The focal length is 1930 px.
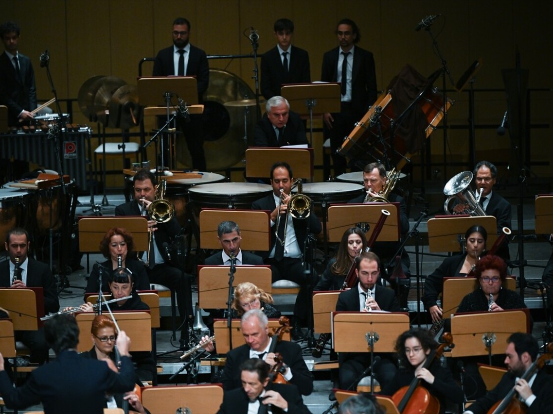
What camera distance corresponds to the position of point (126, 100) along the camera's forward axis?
64.6 ft

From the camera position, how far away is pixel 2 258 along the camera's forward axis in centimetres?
1711

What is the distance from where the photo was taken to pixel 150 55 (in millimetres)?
24170

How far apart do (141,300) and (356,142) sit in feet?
16.8

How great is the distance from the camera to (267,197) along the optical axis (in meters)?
15.0

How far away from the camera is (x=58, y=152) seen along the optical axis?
16.3 metres

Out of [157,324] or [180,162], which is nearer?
[157,324]

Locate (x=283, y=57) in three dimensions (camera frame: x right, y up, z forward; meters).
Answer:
(0.07, 1.44, 18.39)

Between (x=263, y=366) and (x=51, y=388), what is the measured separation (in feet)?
4.21

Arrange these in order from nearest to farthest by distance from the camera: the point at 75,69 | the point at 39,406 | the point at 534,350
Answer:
the point at 534,350 < the point at 39,406 < the point at 75,69

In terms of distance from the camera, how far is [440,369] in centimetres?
1120

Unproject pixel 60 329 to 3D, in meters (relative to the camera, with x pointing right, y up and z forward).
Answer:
(-1.07, -0.61, 9.51)

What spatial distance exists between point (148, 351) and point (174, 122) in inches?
229

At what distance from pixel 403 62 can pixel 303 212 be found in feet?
34.0

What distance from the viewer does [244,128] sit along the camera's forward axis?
20.9 m

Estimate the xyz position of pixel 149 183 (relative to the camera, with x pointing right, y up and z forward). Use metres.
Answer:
(-0.97, 0.18, 14.73)

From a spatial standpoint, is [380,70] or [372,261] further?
[380,70]

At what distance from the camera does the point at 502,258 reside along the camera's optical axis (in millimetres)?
13408

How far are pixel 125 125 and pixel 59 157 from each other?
3.44 metres

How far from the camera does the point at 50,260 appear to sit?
15357 mm

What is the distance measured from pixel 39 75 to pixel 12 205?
834 cm

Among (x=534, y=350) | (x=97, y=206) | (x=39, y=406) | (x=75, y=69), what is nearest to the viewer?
(x=534, y=350)

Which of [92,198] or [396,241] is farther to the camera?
[92,198]
